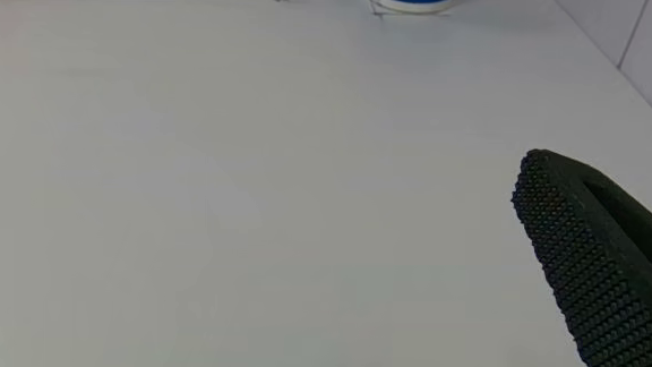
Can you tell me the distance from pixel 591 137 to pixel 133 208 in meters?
0.246

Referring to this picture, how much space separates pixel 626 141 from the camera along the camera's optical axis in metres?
0.424

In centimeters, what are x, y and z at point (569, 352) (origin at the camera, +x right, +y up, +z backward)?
(8.8, -6.3, -29.3)

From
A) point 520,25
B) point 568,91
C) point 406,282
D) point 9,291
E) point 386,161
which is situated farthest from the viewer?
point 520,25

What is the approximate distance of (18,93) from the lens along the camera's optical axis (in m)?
0.392

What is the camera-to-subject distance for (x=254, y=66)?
446 millimetres

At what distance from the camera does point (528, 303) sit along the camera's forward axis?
31.3 cm

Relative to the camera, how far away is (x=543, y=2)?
0.560 metres

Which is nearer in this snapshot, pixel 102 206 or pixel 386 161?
pixel 102 206

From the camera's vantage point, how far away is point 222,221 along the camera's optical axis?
32.9 centimetres

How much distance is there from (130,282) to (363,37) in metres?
0.262

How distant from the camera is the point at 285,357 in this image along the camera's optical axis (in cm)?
27.2

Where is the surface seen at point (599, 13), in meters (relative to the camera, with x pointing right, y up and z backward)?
(0.169, 0.107, -0.513)

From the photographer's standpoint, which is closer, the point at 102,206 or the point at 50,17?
the point at 102,206

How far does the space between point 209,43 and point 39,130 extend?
136 millimetres

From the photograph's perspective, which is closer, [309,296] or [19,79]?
[309,296]

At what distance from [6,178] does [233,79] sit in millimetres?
150

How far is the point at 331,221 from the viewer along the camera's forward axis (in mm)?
339

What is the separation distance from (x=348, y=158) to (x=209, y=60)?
121 mm

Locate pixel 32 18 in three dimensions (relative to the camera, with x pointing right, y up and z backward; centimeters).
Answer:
(-19.5, 11.0, -46.7)

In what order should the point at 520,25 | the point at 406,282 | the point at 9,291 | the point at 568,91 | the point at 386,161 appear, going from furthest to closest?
the point at 520,25 → the point at 568,91 → the point at 386,161 → the point at 406,282 → the point at 9,291

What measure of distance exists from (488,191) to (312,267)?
105 mm

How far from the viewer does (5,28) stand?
1.483ft
